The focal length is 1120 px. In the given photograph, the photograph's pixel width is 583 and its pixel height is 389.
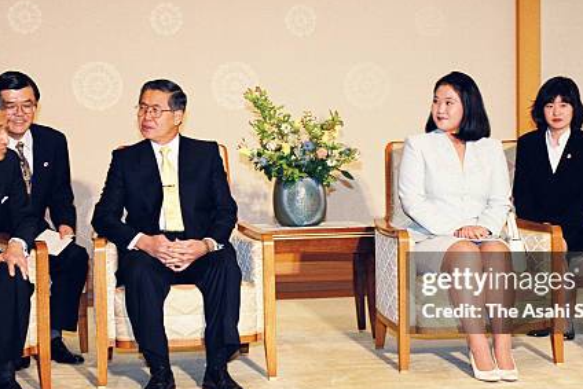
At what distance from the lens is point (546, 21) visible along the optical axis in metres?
7.12

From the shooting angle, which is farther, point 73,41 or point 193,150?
point 73,41

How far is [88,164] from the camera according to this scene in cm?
685

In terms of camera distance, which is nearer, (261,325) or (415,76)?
(261,325)

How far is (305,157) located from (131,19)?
1.79 meters

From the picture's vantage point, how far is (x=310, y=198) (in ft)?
18.7

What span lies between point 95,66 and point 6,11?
0.61 metres

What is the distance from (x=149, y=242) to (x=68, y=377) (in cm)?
75

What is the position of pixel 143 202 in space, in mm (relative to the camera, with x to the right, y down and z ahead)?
(-653, 37, 4971)

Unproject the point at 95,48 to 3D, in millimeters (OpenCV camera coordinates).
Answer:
(-1181, -879, 6791)

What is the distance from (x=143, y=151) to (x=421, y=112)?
260 cm

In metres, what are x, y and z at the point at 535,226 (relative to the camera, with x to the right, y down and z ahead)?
(1.15, 0.15, 5.25)

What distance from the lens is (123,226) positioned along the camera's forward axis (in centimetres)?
482

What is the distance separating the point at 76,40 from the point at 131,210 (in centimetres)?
213

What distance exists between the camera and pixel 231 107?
6.93 metres

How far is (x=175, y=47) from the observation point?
6861mm

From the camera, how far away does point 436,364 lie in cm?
504

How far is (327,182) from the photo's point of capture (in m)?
5.76

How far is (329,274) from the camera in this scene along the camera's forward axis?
719 centimetres

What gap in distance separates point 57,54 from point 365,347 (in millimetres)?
2696
